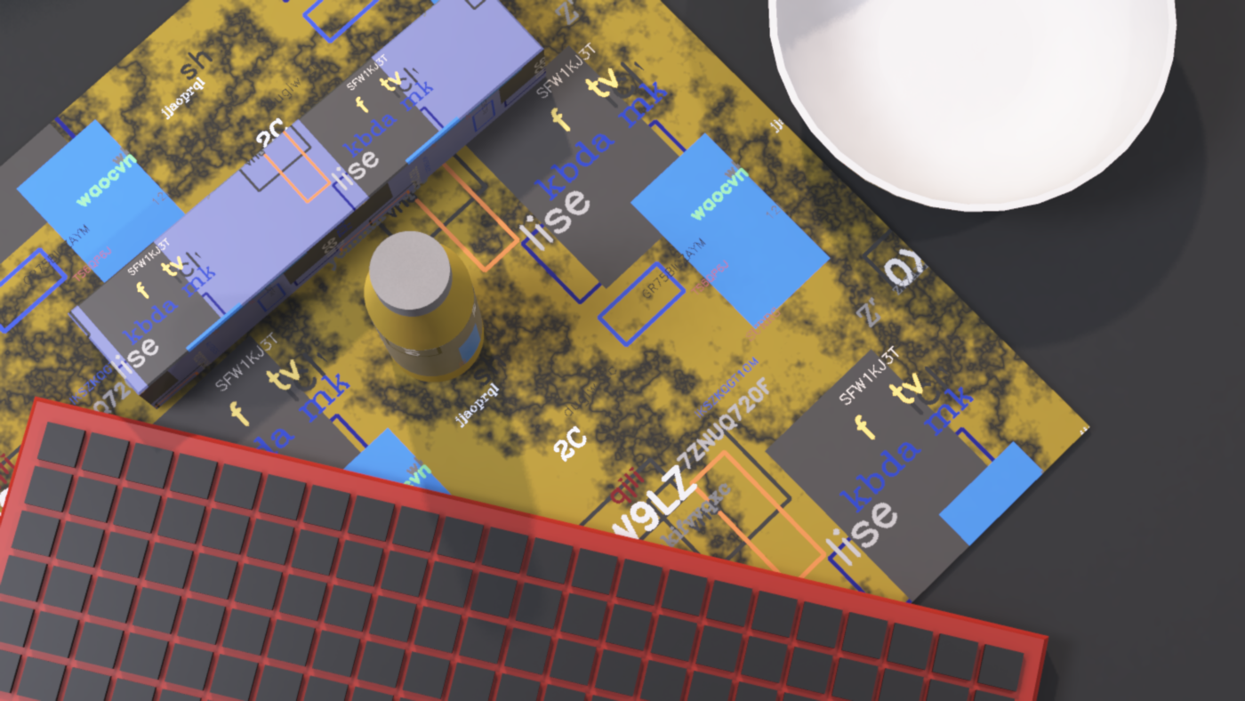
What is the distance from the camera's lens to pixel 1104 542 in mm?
908

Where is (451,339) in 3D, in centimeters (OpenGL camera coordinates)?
(-6.7, 0.4, -84.3)

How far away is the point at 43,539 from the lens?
88.4cm

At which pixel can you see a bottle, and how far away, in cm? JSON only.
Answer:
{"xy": [424, 307], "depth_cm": 79.8}

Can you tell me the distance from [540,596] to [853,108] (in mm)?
251

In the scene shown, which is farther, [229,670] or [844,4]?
[844,4]

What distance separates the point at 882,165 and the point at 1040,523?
0.166 metres

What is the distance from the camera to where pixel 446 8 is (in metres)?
0.907

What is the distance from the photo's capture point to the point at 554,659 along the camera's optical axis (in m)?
0.877

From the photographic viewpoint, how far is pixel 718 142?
936 mm

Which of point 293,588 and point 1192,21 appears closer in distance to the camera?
point 293,588

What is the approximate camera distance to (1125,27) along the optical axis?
3.037ft

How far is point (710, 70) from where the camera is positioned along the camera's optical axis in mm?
942

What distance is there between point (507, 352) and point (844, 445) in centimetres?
14.9

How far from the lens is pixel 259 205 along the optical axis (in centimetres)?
89.0

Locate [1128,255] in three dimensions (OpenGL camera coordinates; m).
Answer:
(0.220, 0.041, -0.931)

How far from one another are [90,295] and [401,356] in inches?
5.22
